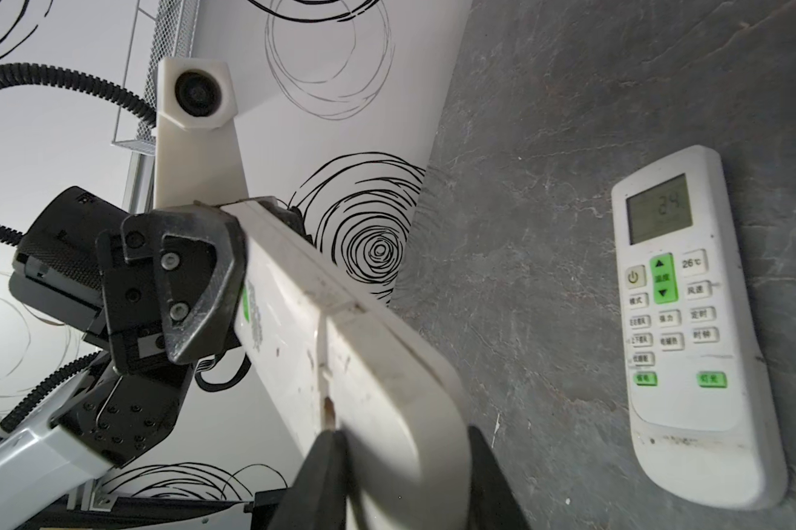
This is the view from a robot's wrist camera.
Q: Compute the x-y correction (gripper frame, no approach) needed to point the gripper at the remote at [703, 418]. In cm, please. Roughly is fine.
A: The gripper should go 13 centimeters to the right and 6 centimeters down.
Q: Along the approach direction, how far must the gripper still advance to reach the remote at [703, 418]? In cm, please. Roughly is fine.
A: The remote at [703, 418] is 5 centimeters ahead.
